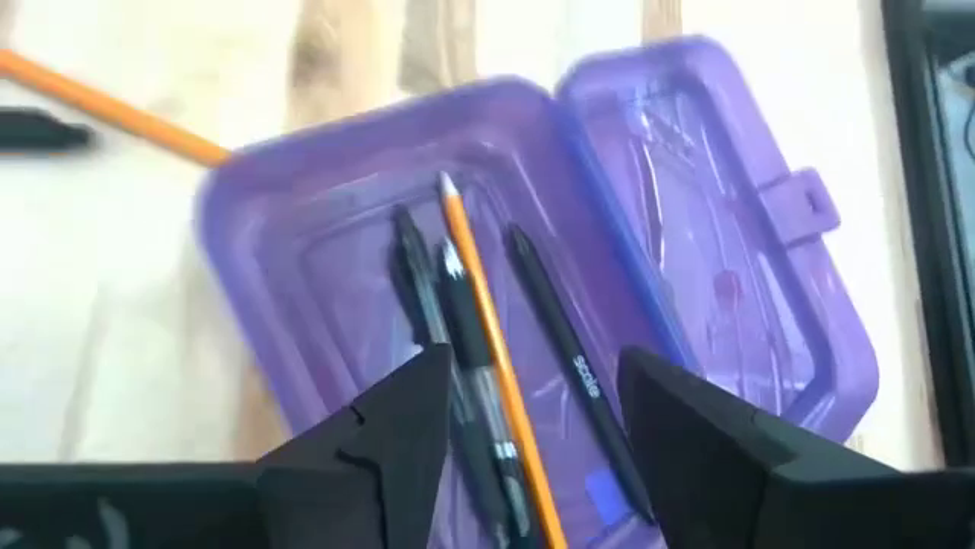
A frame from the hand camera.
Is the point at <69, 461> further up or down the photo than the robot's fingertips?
Down
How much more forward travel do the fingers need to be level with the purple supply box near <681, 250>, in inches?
6.1 in
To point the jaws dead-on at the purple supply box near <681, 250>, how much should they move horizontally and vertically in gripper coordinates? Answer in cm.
Right: 9.1 cm / down: 2.2 cm
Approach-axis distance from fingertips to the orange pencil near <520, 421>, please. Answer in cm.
6.9 cm
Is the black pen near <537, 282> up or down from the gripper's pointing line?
Down
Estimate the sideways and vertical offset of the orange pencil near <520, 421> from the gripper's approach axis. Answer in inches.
Right: 0.1 in / down: 2.7 in
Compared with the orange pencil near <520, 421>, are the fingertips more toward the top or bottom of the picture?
Top
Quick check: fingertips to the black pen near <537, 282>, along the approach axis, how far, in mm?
103 mm
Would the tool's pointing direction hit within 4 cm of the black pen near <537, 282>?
Yes
